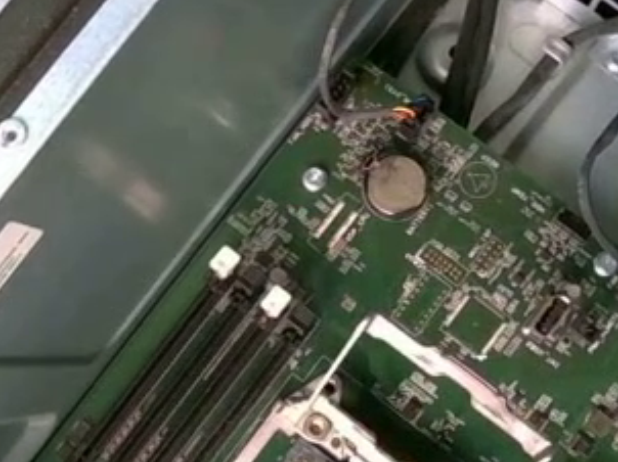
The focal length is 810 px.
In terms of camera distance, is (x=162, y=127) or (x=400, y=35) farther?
(x=400, y=35)

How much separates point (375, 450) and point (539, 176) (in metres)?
0.111

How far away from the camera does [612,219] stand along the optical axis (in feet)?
0.907

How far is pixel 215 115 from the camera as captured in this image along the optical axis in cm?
21.5

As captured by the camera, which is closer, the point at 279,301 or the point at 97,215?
the point at 97,215

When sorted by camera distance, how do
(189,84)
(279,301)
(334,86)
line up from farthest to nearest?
(334,86), (279,301), (189,84)

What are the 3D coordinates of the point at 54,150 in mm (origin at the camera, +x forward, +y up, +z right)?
(156, 15, -48)

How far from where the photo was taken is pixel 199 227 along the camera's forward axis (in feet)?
0.882

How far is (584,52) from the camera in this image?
0.288m

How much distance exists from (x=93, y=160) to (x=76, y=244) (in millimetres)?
29

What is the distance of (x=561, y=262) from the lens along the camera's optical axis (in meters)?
0.264

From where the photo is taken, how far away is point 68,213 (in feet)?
0.589

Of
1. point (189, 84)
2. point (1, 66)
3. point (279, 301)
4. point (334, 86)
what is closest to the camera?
point (1, 66)

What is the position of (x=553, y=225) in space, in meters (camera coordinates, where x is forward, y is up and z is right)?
(0.267, 0.002, 0.082)

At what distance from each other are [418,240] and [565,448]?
0.083 m

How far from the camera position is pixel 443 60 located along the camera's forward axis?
0.962 feet

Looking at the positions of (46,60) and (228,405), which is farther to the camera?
(228,405)

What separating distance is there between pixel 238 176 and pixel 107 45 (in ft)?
0.463

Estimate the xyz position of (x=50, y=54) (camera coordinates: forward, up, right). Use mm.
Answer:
(131, 28, -41)

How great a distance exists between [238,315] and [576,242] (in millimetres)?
115

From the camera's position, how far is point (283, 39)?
0.728ft

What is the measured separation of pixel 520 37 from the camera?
0.293 m

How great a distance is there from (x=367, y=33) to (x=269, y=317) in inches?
4.04
